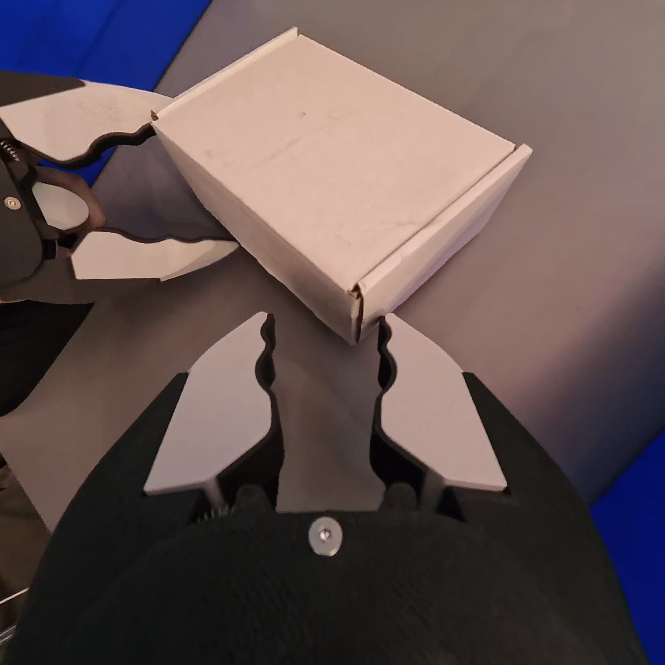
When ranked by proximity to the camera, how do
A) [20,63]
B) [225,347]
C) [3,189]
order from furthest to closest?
[20,63] > [3,189] > [225,347]

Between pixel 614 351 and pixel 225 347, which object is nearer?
pixel 225 347

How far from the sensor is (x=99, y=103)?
0.488 ft

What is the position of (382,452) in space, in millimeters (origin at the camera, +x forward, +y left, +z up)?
(72, -12, -30)

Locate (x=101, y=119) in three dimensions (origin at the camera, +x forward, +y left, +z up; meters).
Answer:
(0.151, 0.119, 0.110)

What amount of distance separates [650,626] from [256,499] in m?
0.128

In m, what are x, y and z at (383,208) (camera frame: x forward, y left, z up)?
(0.122, -0.021, 0.051)

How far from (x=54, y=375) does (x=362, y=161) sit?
29.6 centimetres

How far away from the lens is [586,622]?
0.044 meters

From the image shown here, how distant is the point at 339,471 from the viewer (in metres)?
0.174

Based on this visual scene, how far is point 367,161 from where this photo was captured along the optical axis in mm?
131

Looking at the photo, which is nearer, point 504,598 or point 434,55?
point 504,598

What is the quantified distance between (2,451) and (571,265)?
44.1 centimetres

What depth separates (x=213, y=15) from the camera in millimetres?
269

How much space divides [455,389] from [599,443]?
0.117 m

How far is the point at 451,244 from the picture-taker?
0.143m

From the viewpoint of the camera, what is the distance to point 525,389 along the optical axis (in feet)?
0.514

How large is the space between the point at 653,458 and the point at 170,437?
19.3 cm

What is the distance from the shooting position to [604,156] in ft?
0.542

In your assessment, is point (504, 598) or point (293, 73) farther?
point (293, 73)

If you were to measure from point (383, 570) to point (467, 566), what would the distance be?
1.3 centimetres

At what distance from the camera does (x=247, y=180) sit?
13.2cm

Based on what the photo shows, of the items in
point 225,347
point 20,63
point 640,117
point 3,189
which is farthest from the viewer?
point 20,63
